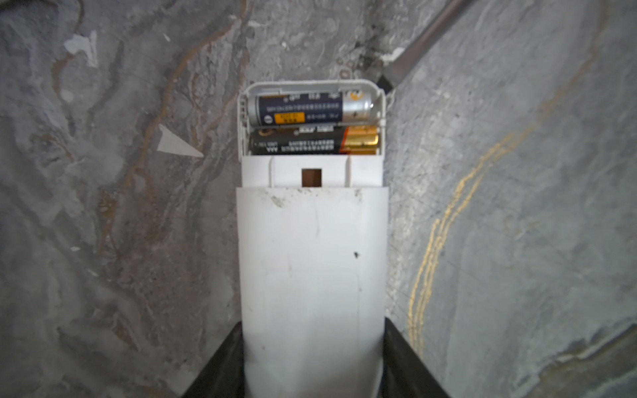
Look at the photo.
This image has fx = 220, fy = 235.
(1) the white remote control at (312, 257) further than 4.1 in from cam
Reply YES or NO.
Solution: NO
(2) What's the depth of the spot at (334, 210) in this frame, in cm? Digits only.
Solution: 7.5
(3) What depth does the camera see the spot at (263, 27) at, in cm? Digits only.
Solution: 8.5
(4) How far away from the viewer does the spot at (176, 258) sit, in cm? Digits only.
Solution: 9.5
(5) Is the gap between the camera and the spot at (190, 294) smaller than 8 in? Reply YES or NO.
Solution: YES
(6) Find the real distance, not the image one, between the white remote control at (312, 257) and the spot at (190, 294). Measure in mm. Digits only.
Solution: 60
